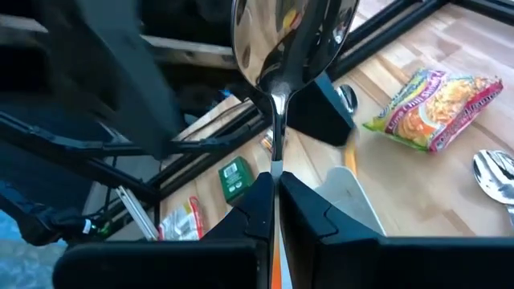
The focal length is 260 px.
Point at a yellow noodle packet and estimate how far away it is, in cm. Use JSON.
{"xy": [442, 99], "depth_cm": 32.1}
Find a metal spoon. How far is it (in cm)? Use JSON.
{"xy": [493, 163], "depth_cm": 28.3}
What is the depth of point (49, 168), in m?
2.637
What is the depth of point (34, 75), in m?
0.106
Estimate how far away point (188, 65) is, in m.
0.137
